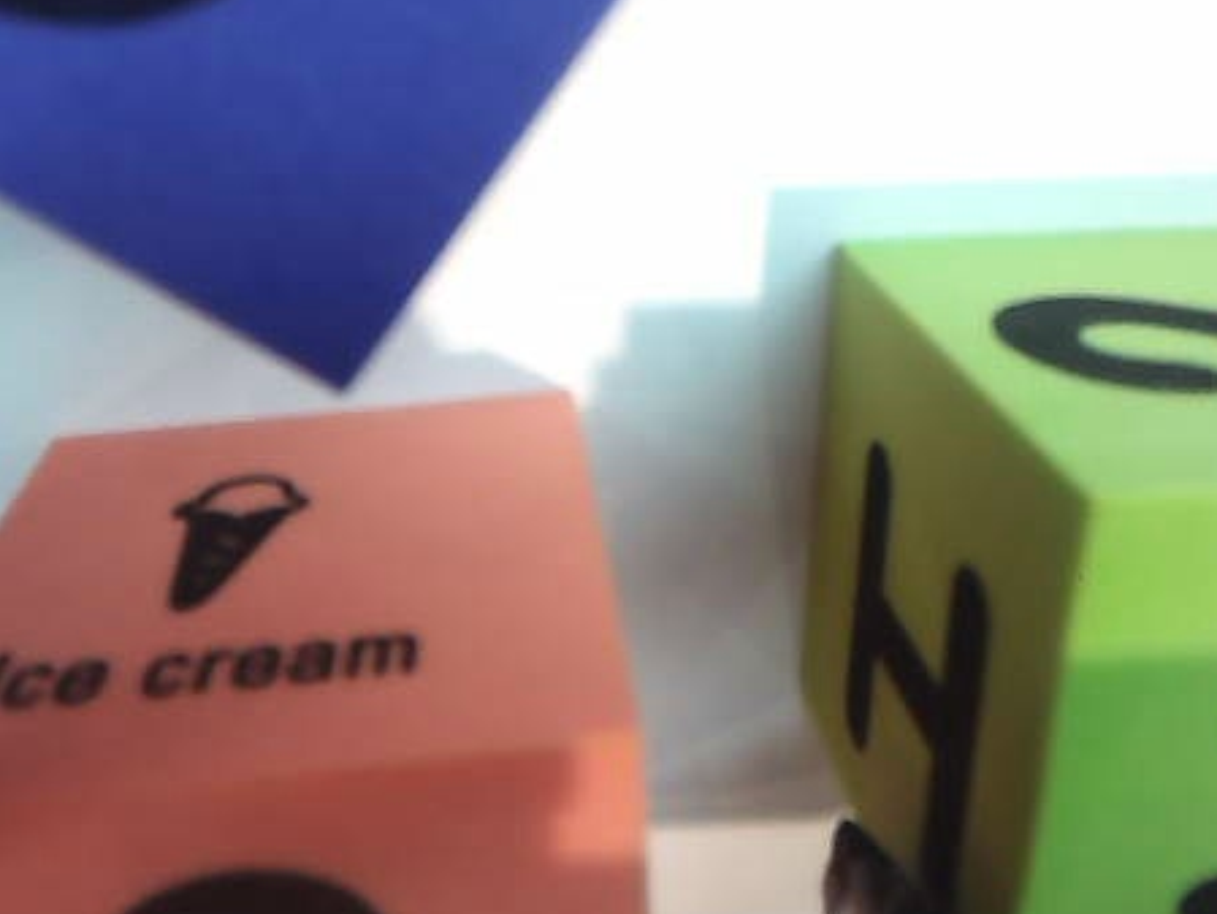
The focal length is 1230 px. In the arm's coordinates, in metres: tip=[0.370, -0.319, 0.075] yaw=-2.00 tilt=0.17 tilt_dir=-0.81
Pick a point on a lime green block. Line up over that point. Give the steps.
Lime green block: pixel (1115, 614)
Spot straight below the gripper: (429, 622)
Offset right in the picture: about 0.042 m
Offset up in the picture: about 0.031 m
Picture right, in the arm's axes = (cos(yaw), sin(yaw)) = (cos(-2.00), sin(-2.00)) = (-0.416, -0.909)
Picture up, in the arm's axes = (-sin(yaw), cos(yaw)) = (0.909, -0.416)
Move = offset right * picture right + offset up * picture up = 0.042 * (-0.416, -0.909) + 0.031 * (0.909, -0.416) = (0.011, -0.051) m
Goal = tip + move = (0.370, -0.319) + (0.011, -0.051) = (0.381, -0.370) m
Length of the move = sqrt(0.011^2 + (-0.051)^2) = 0.052 m
Lined up before the move (within 0.02 m)? 0.052 >= 0.02, so no
